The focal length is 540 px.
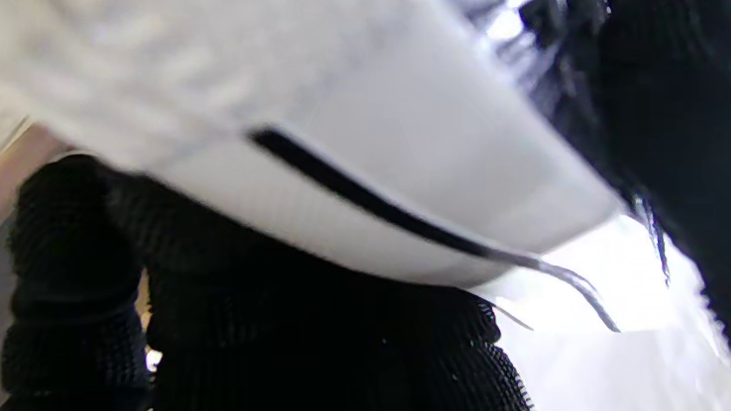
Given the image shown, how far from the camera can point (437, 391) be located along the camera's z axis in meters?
0.092

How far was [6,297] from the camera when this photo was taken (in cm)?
41.6

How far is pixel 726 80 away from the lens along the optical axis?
2.70 inches

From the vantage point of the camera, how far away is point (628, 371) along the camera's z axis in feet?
2.340

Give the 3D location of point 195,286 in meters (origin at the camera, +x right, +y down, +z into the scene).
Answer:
(-0.025, 0.012, 0.079)

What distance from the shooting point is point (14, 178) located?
1.418ft

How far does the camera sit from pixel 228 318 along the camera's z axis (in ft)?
0.260

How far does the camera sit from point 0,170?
42.1 cm

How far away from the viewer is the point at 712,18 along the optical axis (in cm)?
7.2

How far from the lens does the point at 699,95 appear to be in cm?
7.0

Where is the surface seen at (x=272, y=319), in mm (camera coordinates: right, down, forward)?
(-14, 17, 81)
